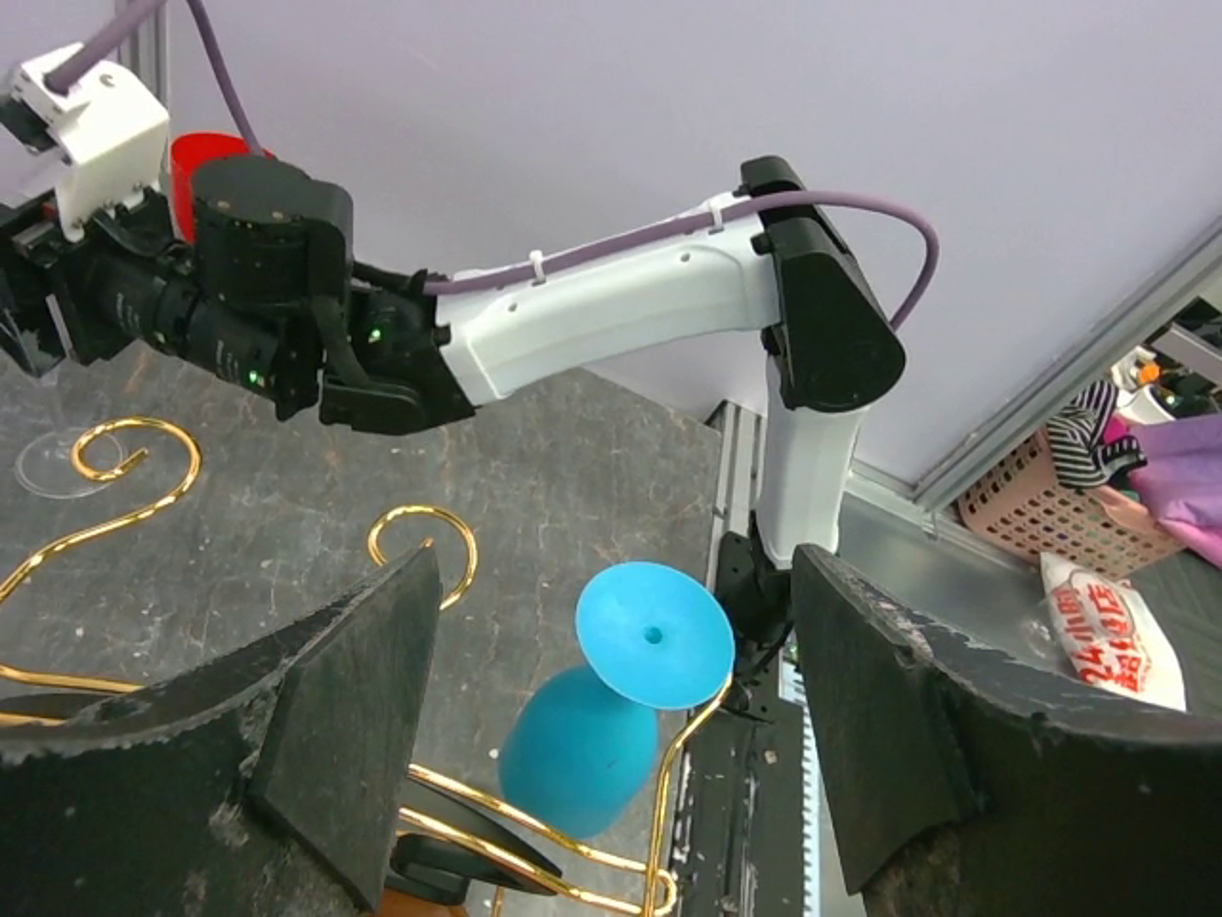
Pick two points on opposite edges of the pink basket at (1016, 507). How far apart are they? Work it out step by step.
Physical span: about 22.5 cm
Edges: (992, 471), (1130, 572)
Span in the image = sqrt((1130 - 992)^2 + (572 - 471)^2) = 171 px
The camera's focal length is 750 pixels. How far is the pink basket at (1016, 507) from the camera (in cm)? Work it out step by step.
Distance from the camera = focal length * physical span / span in the image = 750 * 22.5 / 171 = 98.7 cm
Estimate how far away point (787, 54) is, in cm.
66.4
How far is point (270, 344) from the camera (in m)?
0.372
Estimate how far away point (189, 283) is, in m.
0.375
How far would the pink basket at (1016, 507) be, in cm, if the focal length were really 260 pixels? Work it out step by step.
Distance from the camera = focal length * physical span / span in the image = 260 * 22.5 / 171 = 34.2 cm
